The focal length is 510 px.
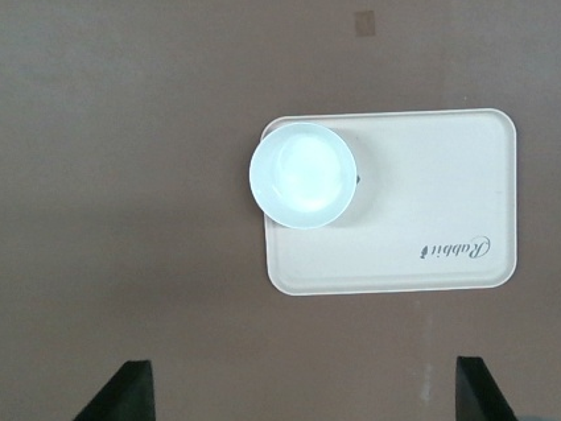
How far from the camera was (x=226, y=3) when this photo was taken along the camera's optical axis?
0.597m

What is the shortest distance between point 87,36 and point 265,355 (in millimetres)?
448

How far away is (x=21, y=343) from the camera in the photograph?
2.313 feet

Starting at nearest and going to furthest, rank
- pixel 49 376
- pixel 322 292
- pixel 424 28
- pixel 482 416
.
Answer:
pixel 482 416, pixel 424 28, pixel 322 292, pixel 49 376

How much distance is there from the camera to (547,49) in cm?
56.2

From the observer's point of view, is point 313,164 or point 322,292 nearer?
point 313,164

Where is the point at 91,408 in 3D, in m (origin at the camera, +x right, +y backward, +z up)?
(-0.045, -0.131, -0.047)

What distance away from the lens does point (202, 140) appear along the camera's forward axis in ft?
2.069

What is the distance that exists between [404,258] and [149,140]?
0.343 metres

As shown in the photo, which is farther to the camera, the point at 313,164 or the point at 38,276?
the point at 38,276

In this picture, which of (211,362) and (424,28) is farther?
(211,362)

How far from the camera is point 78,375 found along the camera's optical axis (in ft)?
2.309

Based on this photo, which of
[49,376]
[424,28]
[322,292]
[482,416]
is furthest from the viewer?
[49,376]

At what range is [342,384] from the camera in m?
0.665

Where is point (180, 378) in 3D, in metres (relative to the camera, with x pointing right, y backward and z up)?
(-0.126, -0.689, -0.213)

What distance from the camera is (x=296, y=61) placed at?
0.600 meters

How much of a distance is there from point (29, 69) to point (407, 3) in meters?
0.459

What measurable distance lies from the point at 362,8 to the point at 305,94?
0.121 metres

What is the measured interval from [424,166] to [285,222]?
180 mm

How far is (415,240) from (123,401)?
20.67 inches

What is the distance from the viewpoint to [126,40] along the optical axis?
61.9 centimetres

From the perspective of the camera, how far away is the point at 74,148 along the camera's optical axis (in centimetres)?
65.1

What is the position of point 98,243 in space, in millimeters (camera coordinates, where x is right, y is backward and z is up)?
(-224, -669, -40)
